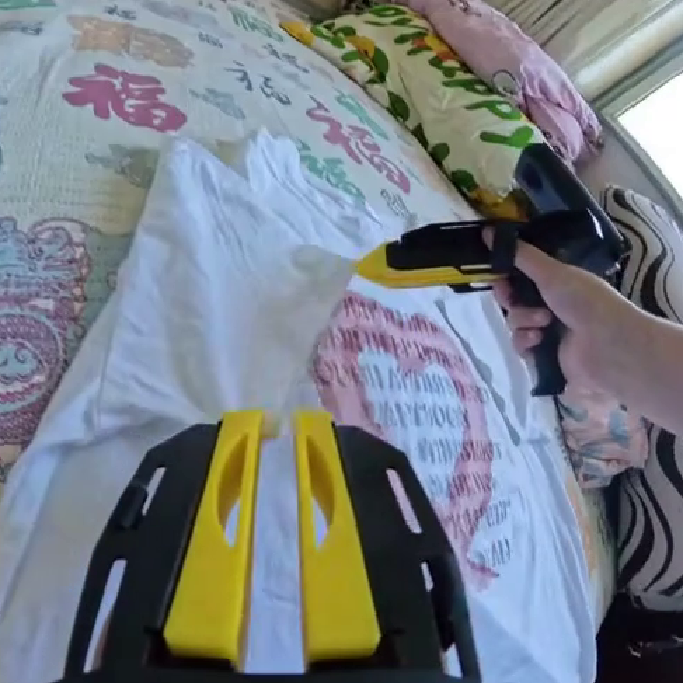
Question: What's the depth of the patterned bed quilt @ (x=7, y=124) in this frame?
Answer: From where the picture was taken, the patterned bed quilt @ (x=7, y=124) is about 20.9 cm away.

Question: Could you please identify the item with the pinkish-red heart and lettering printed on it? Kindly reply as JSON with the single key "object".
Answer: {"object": "white t-shirt"}

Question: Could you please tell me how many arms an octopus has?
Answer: Eight arms.

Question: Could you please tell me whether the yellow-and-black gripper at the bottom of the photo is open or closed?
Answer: Nearly closed, with a narrow gap.

Question: how about the spot at (x=177, y=354), is it farther than 8.4 cm from the camera
Answer yes or no.
Answer: Yes.

Question: Pick the nearer of the spot at (x=279, y=644) and the spot at (x=177, y=133).
Answer: Looking at the spot at (x=279, y=644) and the spot at (x=177, y=133), what sits nearer the lens is the spot at (x=279, y=644).

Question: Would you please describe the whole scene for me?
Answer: A white garment with a pinkish-red heart print is spread out on a bed with a colourful patterned cover. A hand on the right holds a black and yellow gripper at the fabric, while another gripper of the same colours is in the foreground. Patterned pillows or cushions line the far edge of the bed, near a bright opening at the upper right.

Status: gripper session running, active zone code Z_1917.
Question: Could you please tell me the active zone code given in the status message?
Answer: The active zone code is Z_1917.

